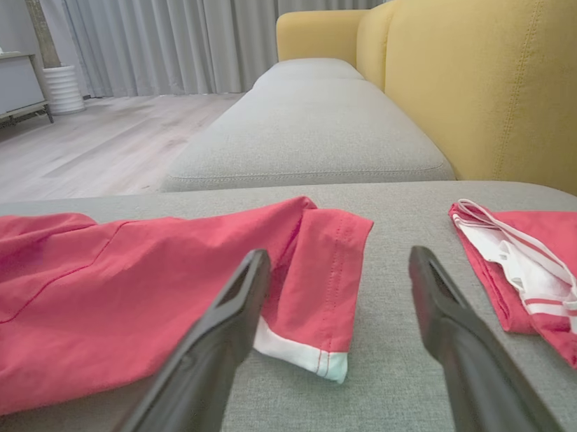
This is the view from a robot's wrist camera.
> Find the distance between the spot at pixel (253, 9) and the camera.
3.34 meters
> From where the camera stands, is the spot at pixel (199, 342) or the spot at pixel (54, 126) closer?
the spot at pixel (199, 342)
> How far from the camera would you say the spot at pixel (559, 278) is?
0.22 meters
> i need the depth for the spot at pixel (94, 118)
2.90 meters
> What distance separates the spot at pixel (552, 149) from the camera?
0.50 meters
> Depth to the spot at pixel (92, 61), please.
3.68 meters
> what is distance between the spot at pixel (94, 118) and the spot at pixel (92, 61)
1.17 meters
